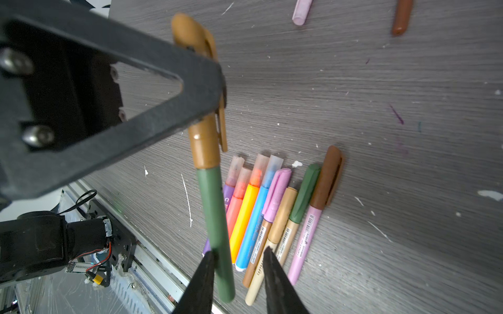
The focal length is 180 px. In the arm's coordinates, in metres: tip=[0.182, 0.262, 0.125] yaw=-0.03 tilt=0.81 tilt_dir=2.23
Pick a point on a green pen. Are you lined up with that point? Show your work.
Green pen: at (215, 212)
Going straight down, the gripper lands at: (239, 258)
Offset right in the image ≈ -0.003 m
Offset up in the image ≈ 0.025 m
Image right, in the arm's axes = (cos(yaw), sin(yaw)) = (cos(-0.03), sin(-0.03)) = (1.000, -0.030)
Image up, in the arm's axes = (-sin(yaw), cos(yaw)) = (0.030, 1.000)
Move = offset right × image right + offset up × image up = -0.003 × (1.000, -0.030) + 0.025 × (0.030, 1.000) = (-0.002, 0.025) m
Goal = tip + move = (0.182, 0.262) + (-0.002, 0.025) = (0.180, 0.287) m
Length of the move = √((-0.002)² + 0.025²) = 0.025 m
Lined up (within 0.02 m)? 0.025 ≥ 0.02, so no
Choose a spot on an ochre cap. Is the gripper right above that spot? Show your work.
Ochre cap: at (203, 141)
Going straight down, the gripper lands at: (239, 258)
Offset right in the image ≈ 0.000 m
Offset up in the image ≈ 0.055 m
Image right, in the arm's axes = (cos(yaw), sin(yaw)) = (cos(-0.03), sin(-0.03)) = (1.000, -0.030)
Image up, in the arm's axes = (-sin(yaw), cos(yaw)) = (0.030, 1.000)
Move = offset right × image right + offset up × image up = 0.000 × (1.000, -0.030) + 0.055 × (0.030, 1.000) = (0.002, 0.055) m
Goal = tip + move = (0.182, 0.262) + (0.002, 0.055) = (0.184, 0.317) m
Length of the move = √(0.002² + 0.055²) = 0.055 m
Lined up (within 0.02 m)? 0.055 ≥ 0.02, so no
